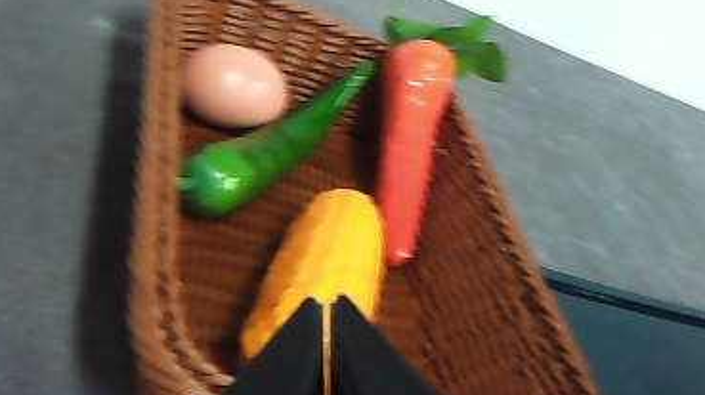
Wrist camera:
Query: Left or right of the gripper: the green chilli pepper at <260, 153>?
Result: left
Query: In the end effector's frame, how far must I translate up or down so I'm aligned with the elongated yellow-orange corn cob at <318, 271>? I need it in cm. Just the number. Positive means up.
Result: -10.6
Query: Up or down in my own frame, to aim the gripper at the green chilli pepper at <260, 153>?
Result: down
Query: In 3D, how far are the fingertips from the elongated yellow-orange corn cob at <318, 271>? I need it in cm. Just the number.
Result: 21.8
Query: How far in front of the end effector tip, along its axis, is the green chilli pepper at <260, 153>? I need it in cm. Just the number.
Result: 27.3
